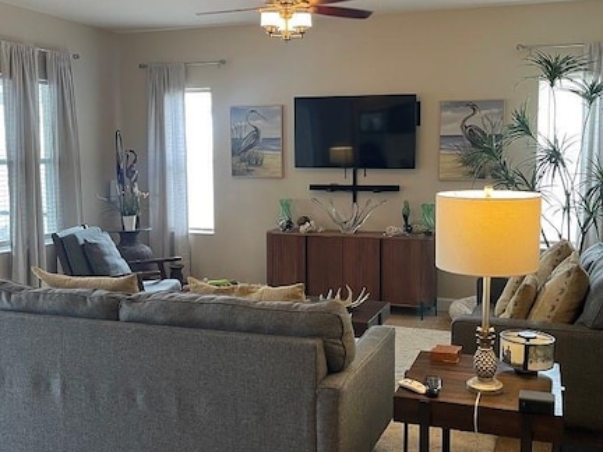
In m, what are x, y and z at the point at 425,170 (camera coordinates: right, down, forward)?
(1.12, -0.50, 6.02)

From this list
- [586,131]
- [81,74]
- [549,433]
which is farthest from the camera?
[81,74]

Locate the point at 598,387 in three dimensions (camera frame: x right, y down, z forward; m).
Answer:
(1.37, 0.74, 3.06)

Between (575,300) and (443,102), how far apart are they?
305cm

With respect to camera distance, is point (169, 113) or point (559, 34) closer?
point (559, 34)

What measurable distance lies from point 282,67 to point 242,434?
14.9 ft

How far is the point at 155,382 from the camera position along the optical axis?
2.55 meters

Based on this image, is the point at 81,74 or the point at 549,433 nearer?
the point at 549,433

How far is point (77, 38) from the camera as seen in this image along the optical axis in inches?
253

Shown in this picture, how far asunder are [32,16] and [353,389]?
4.87m

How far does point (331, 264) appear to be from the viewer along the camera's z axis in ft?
19.6

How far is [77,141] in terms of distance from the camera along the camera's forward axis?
20.7 feet

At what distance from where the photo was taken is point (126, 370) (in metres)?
2.59

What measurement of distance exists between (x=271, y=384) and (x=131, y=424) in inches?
24.9

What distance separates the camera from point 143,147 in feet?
22.8

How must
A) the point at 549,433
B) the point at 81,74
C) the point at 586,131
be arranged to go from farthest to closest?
the point at 81,74, the point at 586,131, the point at 549,433

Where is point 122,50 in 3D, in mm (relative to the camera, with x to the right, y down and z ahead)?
(-1867, -1825, 6913)

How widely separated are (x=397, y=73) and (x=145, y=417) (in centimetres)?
429

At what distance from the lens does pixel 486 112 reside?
226 inches

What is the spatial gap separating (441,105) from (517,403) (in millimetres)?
4066

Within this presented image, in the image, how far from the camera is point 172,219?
6.78 meters

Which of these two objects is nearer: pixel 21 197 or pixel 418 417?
pixel 418 417

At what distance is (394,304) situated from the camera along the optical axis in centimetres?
581
